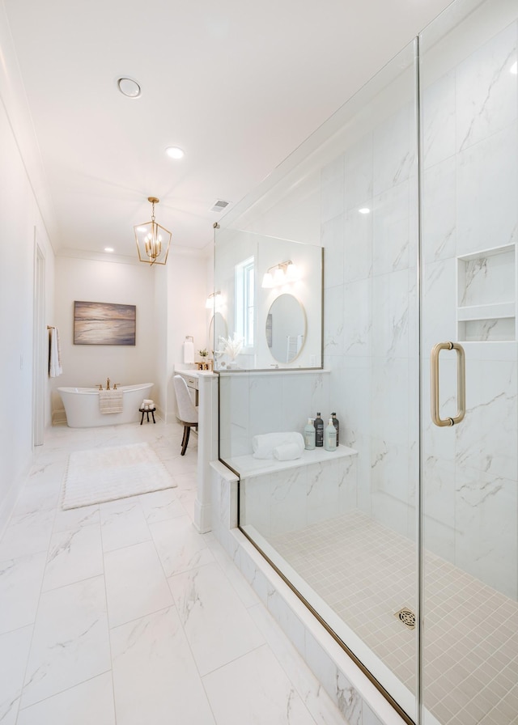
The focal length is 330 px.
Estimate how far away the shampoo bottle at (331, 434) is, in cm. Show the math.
Edges: (330, 416), (330, 451)
Physical size ≈ 20.4 cm
Size in pixels = 451 − 416 = 35 px
Distance = focal length × physical size ÷ size in pixels = 330 × 20.4 ÷ 35 = 192.3 cm
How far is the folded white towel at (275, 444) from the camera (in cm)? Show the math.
Edges: (252, 447), (304, 445)
Physical size ≈ 31.6 cm
Size in pixels = √((304 − 252)² + (447 − 445)²) = 52 px
Distance = focal length × physical size ÷ size in pixels = 330 × 31.6 ÷ 52 = 200.5 cm
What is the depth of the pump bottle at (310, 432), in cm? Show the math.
Edges: (309, 418), (309, 450)
Physical size ≈ 19.3 cm
Size in pixels = 450 − 418 = 32 px
Distance = focal length × physical size ÷ size in pixels = 330 × 19.3 ÷ 32 = 199.0 cm
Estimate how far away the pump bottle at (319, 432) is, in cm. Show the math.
Edges: (318, 412), (318, 447)
Physical size ≈ 21.1 cm
Size in pixels = 447 − 412 = 35 px
Distance = focal length × physical size ÷ size in pixels = 330 × 21.1 ÷ 35 = 198.9 cm
